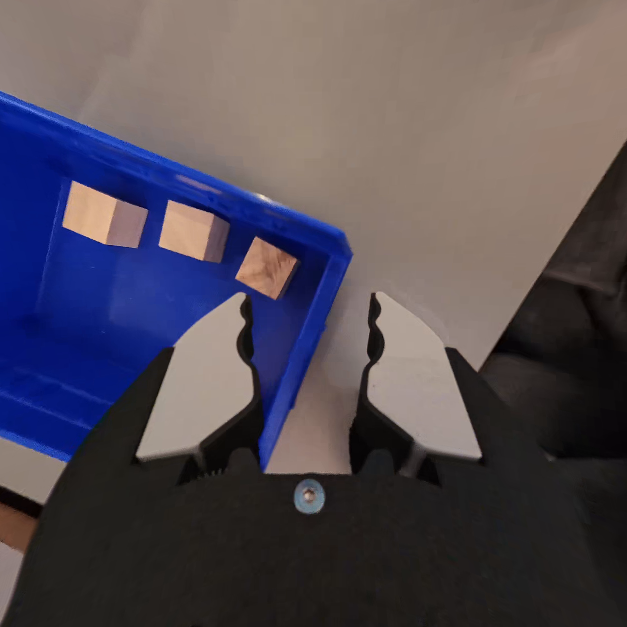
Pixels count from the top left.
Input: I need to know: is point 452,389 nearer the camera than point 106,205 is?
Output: yes
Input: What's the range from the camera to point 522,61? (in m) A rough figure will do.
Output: ~0.22 m
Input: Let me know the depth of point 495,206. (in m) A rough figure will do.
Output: ~0.24 m
